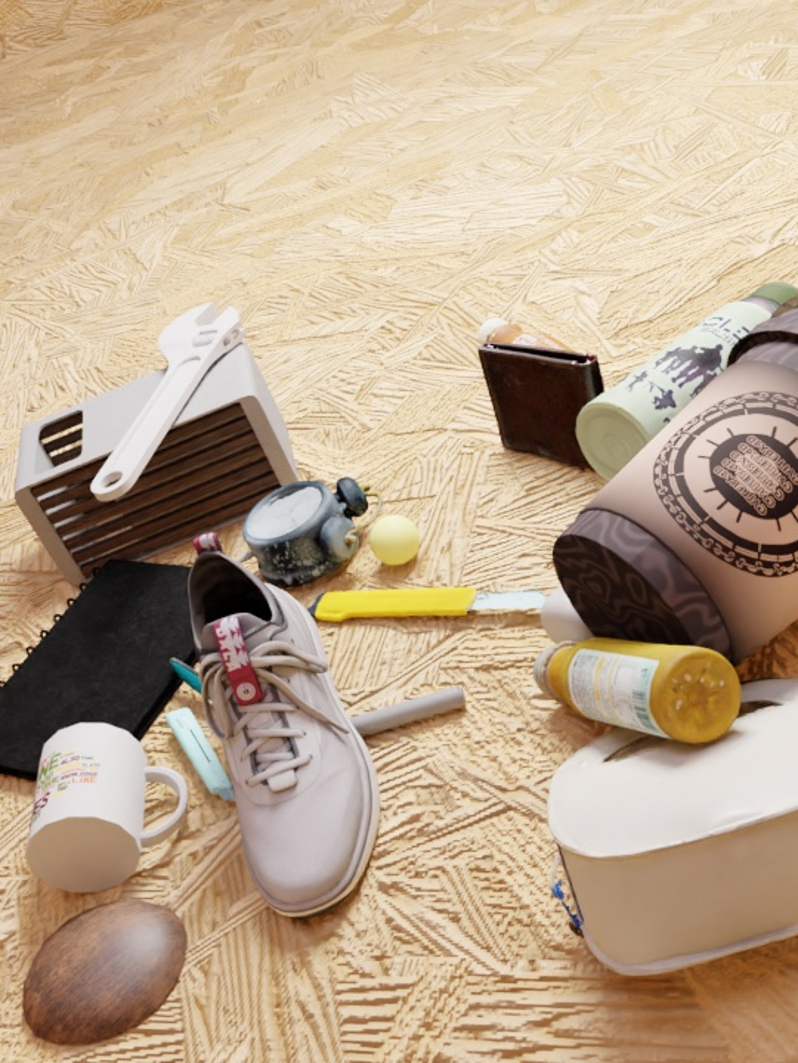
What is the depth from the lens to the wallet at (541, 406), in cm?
110.3
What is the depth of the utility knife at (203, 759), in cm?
98.1
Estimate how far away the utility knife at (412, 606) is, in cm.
102.5
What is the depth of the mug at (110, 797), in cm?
93.8
